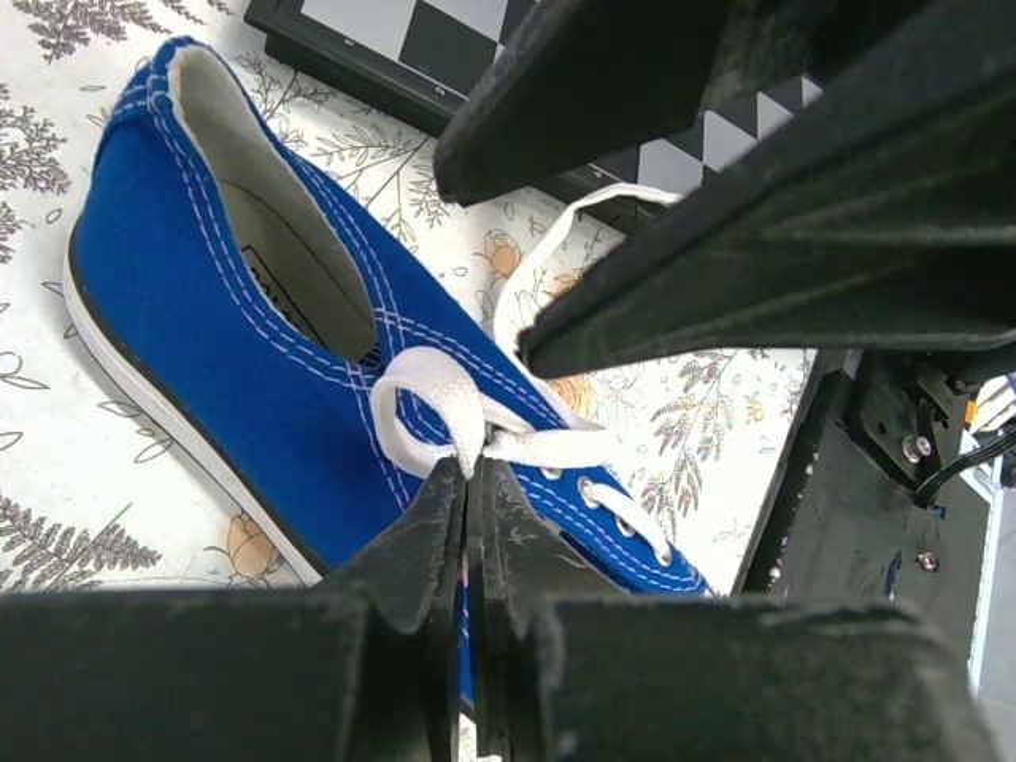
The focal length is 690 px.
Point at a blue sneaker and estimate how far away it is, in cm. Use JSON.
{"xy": [270, 324], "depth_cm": 15.1}
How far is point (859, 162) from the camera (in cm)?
7.4
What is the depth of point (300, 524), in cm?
16.8
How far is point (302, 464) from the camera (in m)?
0.16
